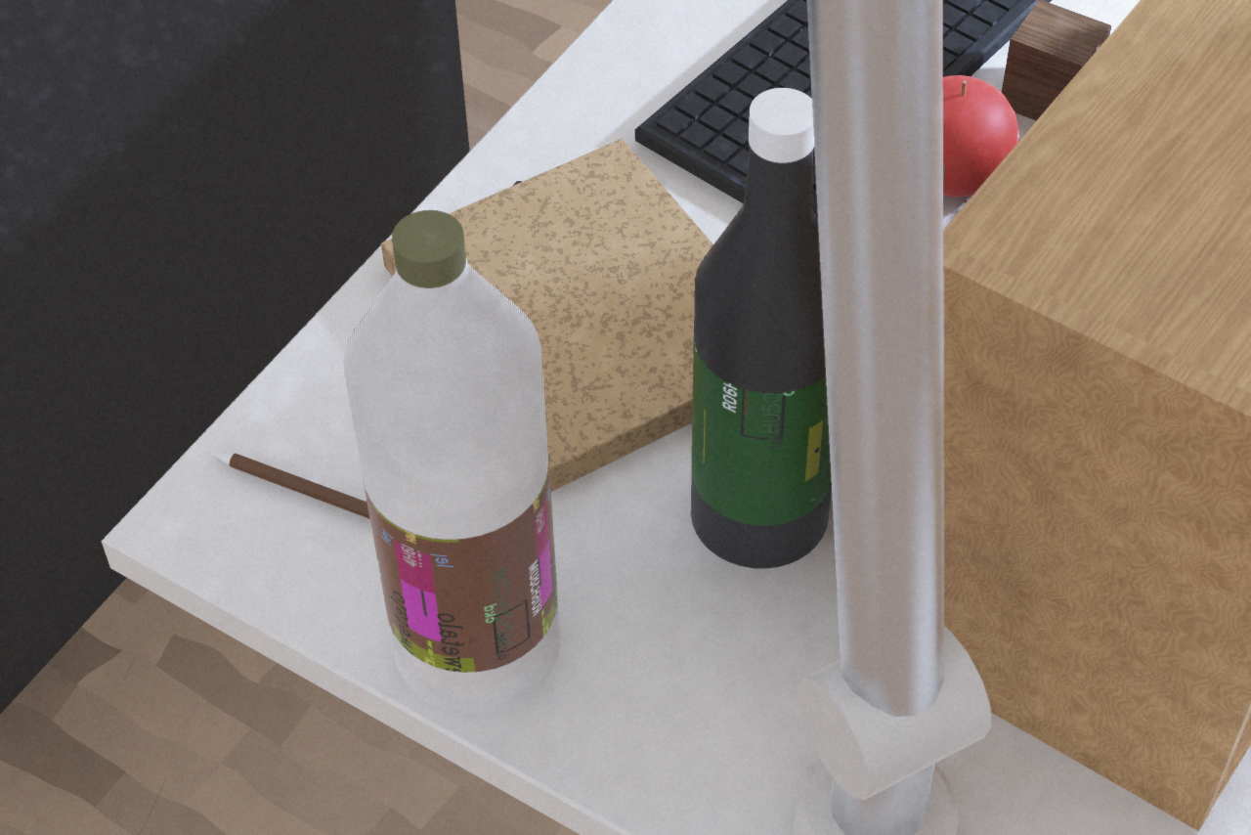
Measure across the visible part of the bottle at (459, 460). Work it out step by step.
Actual size ≈ 8.5 cm
Endpoints: (362, 477), (546, 445)
Size in pixels = √((546 - 362)² + (477 - 445)²) = 187 px
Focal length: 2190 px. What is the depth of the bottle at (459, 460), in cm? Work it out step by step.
Distance from the camera = focal length × actual size / size in pixels = 2190 × 8.5 / 187 = 99.5 cm
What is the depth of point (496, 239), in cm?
130.5
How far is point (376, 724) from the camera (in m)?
1.856
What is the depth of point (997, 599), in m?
1.053
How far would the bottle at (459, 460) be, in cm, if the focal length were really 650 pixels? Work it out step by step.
Distance from the camera = focal length × actual size / size in pixels = 650 × 8.5 / 187 = 29.5 cm
